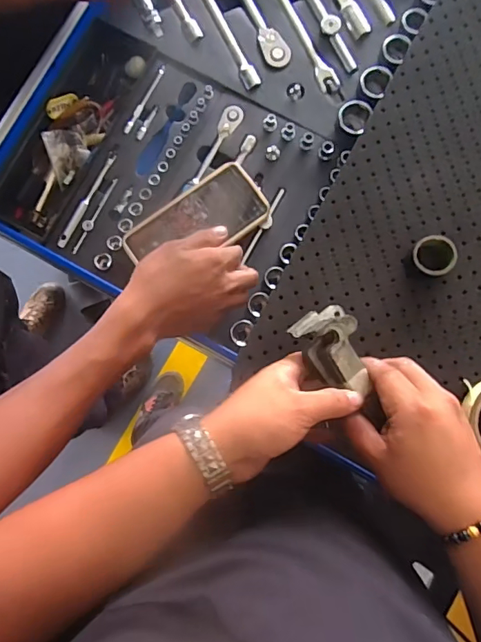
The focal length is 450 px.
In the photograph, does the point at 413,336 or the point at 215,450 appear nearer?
the point at 215,450

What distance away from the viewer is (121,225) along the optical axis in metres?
0.54

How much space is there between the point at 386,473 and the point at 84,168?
1.573 feet

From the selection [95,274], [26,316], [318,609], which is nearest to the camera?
[318,609]

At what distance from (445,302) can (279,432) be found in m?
0.24

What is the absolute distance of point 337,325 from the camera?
0.37 metres

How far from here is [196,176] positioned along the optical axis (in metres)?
0.57

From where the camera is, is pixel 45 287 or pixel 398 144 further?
pixel 45 287

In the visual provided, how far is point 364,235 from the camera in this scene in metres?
0.48

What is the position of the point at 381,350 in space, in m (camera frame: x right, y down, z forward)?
(0.135, 0.031, 0.457)

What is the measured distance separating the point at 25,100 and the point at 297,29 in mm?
346

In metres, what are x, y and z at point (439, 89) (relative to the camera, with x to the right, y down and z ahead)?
(0.203, -0.236, 0.515)

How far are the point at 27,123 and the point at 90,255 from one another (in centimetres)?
18.1

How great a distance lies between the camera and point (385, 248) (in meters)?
0.48

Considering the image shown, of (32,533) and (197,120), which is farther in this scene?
(197,120)

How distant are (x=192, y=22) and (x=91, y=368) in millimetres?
477

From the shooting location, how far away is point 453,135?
1.662 ft

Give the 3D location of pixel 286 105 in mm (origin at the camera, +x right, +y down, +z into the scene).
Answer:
(54, -262, 593)

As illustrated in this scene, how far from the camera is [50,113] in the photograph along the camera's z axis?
0.57 m

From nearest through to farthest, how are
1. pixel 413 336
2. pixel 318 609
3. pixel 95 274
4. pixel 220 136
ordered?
pixel 318 609 < pixel 413 336 < pixel 95 274 < pixel 220 136

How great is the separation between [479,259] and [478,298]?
39 mm

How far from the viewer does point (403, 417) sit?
0.34 metres

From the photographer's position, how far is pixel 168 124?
1.905 ft
